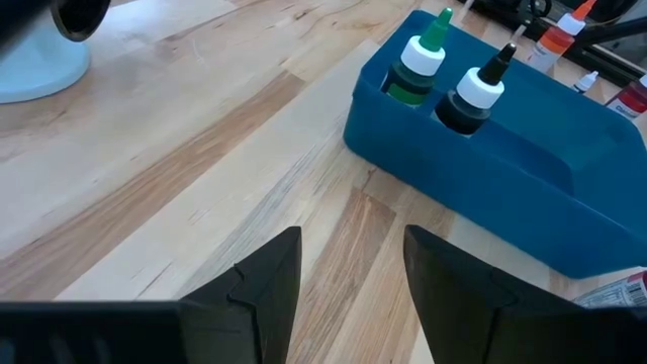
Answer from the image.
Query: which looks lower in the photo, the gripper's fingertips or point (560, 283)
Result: In the photo, point (560, 283) appears lower than the gripper's fingertips.
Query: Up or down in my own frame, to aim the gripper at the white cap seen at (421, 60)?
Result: The gripper should go up.
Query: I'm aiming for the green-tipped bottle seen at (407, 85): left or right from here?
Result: Right for the green-tipped bottle seen at (407, 85).
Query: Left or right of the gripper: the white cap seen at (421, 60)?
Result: From what I can see, right.
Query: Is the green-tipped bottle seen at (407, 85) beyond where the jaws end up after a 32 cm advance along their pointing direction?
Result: no
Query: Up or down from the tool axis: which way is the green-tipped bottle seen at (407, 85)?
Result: Go up.
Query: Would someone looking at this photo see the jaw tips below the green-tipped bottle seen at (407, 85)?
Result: Yes.
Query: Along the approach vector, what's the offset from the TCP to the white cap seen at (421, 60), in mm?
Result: 137 mm along the approach axis.
